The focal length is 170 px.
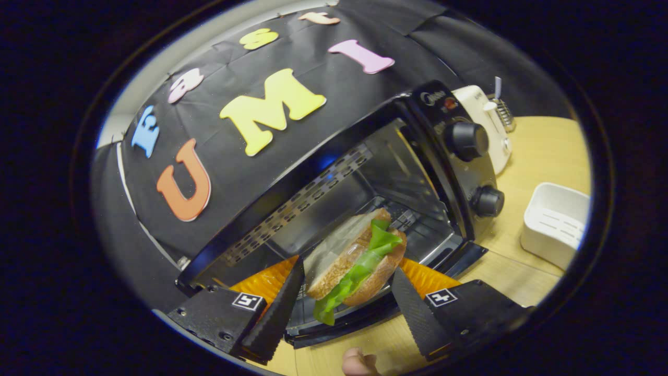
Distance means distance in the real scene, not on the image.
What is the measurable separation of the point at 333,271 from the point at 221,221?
603mm

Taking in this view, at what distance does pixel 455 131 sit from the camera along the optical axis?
89mm

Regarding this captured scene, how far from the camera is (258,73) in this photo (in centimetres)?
48.0

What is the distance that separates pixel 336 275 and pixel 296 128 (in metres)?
0.56

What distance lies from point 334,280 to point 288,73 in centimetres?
75.1

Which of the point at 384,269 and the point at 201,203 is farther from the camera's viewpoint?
the point at 201,203

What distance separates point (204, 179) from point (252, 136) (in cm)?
26.8

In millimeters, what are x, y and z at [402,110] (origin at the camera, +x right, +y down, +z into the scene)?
(43, -60, 91)

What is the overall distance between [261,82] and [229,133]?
27.4cm

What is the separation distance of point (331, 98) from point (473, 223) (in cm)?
60.9

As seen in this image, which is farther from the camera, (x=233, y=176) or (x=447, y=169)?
(x=233, y=176)

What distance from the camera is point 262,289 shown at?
0.239 ft

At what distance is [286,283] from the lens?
3.33 inches

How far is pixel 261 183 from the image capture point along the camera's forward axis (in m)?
0.53

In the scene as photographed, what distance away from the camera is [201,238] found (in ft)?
1.56

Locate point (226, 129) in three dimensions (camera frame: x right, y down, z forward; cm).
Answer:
(-41.3, -27.0, 49.8)

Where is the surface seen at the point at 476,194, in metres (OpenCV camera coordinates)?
(0.122, 0.002, 0.107)

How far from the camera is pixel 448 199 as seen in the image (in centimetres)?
11.8

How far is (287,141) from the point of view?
537 millimetres

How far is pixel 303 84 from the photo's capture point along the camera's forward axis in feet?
1.68

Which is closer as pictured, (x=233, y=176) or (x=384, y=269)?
(x=384, y=269)
